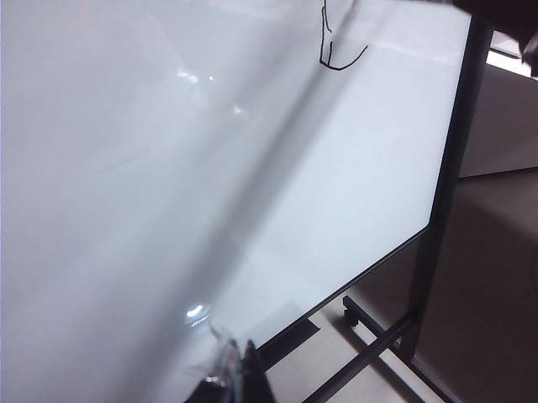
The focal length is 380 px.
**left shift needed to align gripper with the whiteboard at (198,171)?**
yes

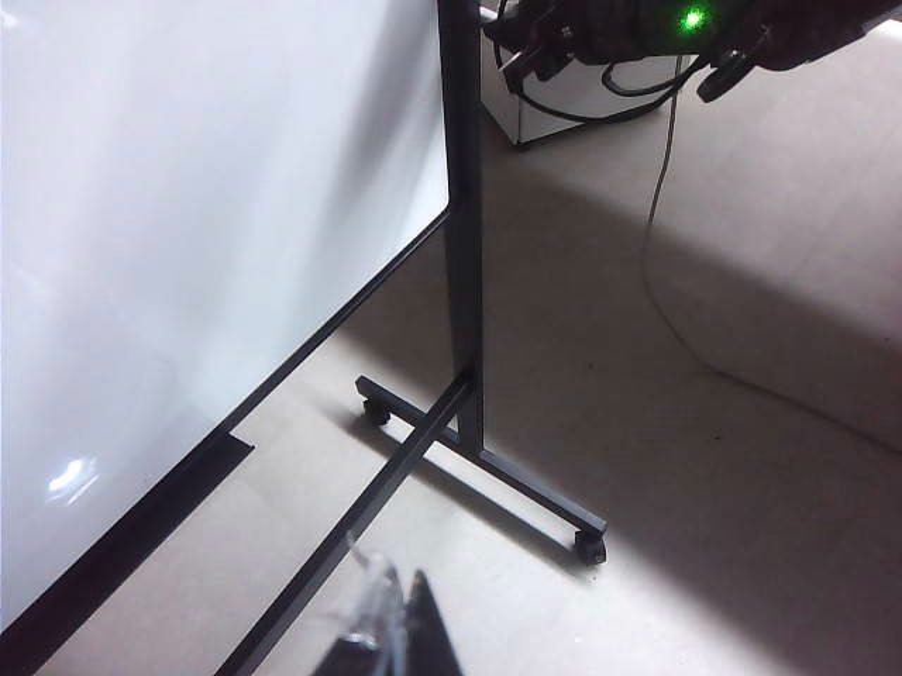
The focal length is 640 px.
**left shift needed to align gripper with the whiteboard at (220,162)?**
yes

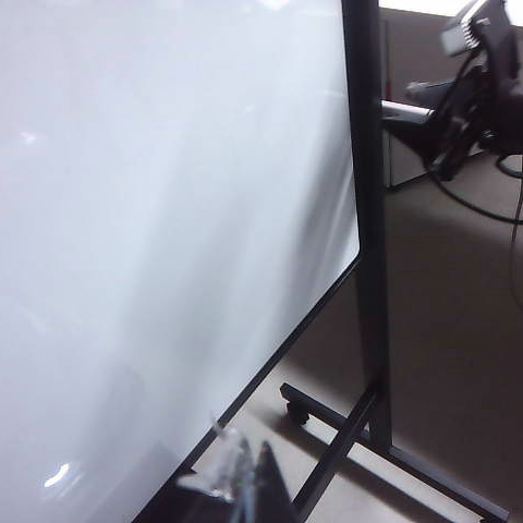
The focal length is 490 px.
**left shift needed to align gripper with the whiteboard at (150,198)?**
yes

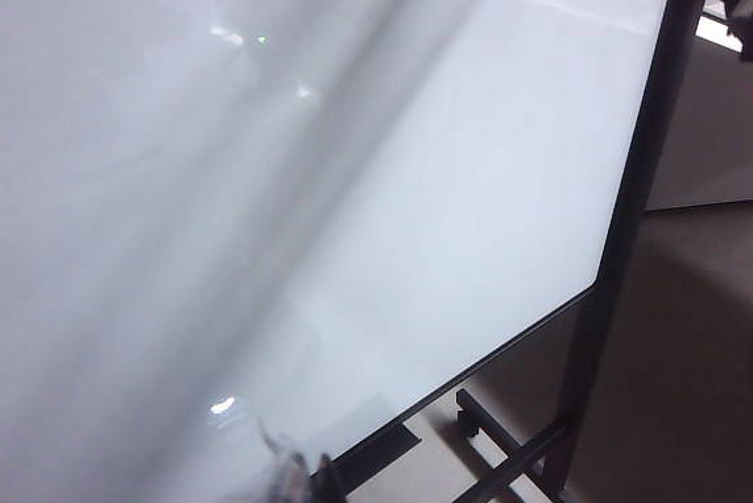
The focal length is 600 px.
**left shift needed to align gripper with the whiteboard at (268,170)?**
yes

